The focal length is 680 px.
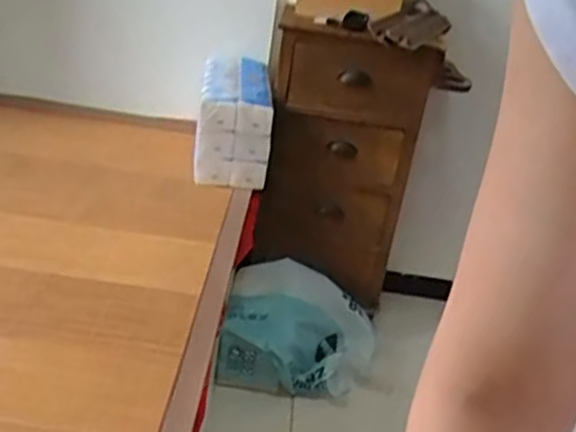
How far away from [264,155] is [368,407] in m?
0.700

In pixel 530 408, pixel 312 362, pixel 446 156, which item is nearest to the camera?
pixel 530 408

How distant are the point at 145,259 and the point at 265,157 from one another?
1.619 feet

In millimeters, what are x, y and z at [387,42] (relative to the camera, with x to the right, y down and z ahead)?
(236, -409, 1616)

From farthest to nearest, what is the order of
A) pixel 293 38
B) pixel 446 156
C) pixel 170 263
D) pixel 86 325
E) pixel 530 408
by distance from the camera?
pixel 446 156 → pixel 293 38 → pixel 170 263 → pixel 86 325 → pixel 530 408

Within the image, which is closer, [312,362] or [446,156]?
[312,362]

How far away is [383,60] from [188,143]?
617mm

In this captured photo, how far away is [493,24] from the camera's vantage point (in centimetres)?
187.7

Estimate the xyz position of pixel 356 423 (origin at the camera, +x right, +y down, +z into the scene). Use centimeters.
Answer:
(17.1, 51.7, 169.7)

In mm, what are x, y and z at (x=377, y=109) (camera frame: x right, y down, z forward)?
(230, -273, 1758)

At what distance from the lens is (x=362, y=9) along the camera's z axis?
1.782 metres

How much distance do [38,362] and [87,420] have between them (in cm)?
17.2

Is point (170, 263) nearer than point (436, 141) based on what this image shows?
Yes

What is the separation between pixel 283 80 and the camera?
67.69 inches

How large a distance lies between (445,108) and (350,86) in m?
0.401

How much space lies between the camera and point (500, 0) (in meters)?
1.897

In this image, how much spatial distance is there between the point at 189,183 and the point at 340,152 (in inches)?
16.23

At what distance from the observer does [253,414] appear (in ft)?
5.525

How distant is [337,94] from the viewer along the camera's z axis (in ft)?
5.760

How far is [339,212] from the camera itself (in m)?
1.918

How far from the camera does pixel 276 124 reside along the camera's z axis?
1739 mm

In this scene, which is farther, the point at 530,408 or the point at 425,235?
the point at 425,235

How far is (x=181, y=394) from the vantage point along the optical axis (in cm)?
104.9
